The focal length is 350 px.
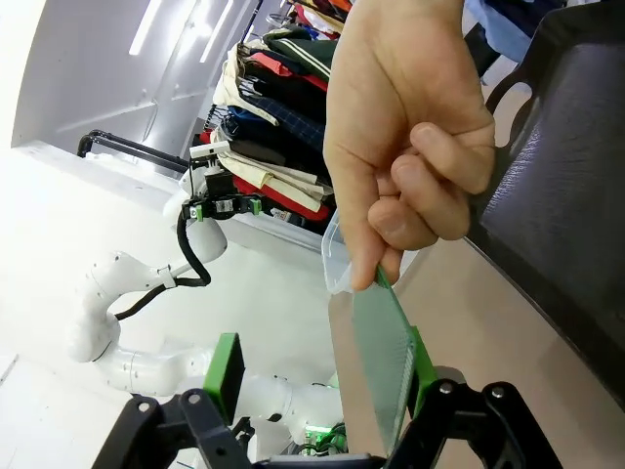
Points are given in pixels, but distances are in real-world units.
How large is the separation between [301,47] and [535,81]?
52.55 inches

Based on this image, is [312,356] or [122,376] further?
[312,356]

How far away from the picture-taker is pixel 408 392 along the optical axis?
0.129 meters

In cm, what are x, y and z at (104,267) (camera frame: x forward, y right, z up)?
(70.8, -47.6, -5.4)

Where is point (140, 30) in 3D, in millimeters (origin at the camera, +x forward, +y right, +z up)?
(2360, -1477, 1812)

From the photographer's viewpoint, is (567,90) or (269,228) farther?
(269,228)

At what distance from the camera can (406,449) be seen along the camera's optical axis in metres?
0.086

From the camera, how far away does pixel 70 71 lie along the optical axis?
5.656 ft

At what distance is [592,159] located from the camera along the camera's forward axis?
239 mm

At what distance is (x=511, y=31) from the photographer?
113.3cm

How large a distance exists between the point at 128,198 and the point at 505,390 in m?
1.887

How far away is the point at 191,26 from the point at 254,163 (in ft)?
9.864

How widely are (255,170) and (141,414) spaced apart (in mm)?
1691

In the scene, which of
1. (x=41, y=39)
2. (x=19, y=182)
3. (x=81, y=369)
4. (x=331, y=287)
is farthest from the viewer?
(x=81, y=369)

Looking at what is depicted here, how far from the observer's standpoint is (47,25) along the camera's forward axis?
123.8 cm

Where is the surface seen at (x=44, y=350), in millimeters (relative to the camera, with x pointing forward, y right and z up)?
(2147, -2159, -857)

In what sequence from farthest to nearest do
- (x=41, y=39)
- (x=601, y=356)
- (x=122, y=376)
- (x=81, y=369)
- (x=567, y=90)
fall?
1. (x=81, y=369)
2. (x=41, y=39)
3. (x=122, y=376)
4. (x=567, y=90)
5. (x=601, y=356)

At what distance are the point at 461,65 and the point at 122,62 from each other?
314.6cm

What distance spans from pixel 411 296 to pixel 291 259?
4.657 feet

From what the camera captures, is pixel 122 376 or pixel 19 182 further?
pixel 19 182

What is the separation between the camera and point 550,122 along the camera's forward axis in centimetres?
29.7

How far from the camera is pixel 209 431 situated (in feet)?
0.315

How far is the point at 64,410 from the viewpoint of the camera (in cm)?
213.0
